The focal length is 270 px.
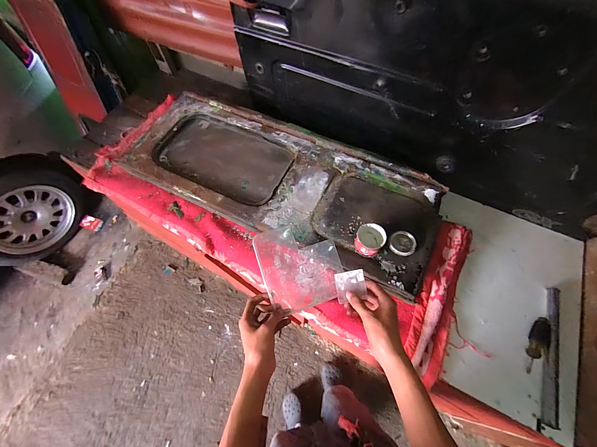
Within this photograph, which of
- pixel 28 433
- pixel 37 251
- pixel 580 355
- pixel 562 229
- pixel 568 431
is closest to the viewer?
pixel 568 431

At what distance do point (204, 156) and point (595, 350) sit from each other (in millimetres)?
1167

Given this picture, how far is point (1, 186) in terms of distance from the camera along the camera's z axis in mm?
1275

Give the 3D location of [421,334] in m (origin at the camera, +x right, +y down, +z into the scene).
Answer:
(0.308, 0.278, 0.663)

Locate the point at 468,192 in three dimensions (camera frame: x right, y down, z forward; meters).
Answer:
(0.536, -0.100, 0.837)

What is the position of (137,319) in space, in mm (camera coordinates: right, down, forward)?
(-819, 487, 1348)

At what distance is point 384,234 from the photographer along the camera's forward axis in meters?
0.679

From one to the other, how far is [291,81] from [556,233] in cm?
94.4

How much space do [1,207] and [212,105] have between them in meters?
1.246

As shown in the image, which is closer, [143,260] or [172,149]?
[172,149]

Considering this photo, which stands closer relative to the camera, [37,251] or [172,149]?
[172,149]

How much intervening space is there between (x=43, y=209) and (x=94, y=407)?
1071 millimetres

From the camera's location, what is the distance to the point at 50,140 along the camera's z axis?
136.1 cm

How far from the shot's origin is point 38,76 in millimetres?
1241

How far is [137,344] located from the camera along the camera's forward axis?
1.306 m

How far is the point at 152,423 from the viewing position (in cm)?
115.6

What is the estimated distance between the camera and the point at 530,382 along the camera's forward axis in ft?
2.061

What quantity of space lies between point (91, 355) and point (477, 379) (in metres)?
1.602

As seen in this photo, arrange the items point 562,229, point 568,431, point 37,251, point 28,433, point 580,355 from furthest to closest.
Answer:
point 37,251, point 28,433, point 562,229, point 580,355, point 568,431

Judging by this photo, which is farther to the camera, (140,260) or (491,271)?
(140,260)

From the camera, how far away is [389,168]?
0.822 m

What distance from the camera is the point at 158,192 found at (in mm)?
884

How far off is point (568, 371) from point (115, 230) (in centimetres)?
213.3
